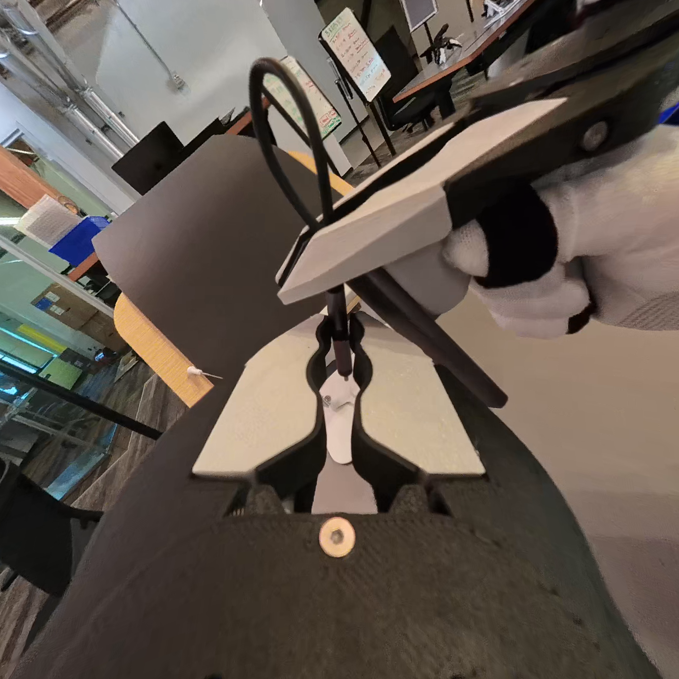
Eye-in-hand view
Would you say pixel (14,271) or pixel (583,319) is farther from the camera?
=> pixel (14,271)
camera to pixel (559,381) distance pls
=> ~306 millimetres
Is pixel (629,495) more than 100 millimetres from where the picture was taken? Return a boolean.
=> true
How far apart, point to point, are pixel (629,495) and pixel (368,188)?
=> ~307 millimetres
